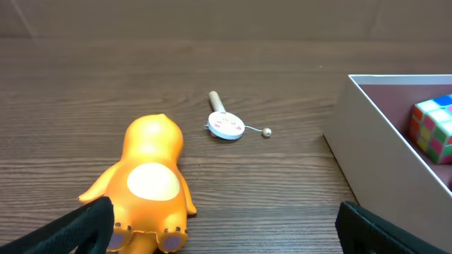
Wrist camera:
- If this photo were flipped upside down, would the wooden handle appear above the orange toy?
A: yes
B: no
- B
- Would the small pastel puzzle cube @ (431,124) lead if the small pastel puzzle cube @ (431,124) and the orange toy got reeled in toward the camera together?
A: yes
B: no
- B
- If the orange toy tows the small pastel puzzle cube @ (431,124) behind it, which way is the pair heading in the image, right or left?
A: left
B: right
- A
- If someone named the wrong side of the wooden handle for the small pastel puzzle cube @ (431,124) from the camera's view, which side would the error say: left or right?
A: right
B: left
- B
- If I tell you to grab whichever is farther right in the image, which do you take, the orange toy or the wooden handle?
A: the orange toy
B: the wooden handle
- B
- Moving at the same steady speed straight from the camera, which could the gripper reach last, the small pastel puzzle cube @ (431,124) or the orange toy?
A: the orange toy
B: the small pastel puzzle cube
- B
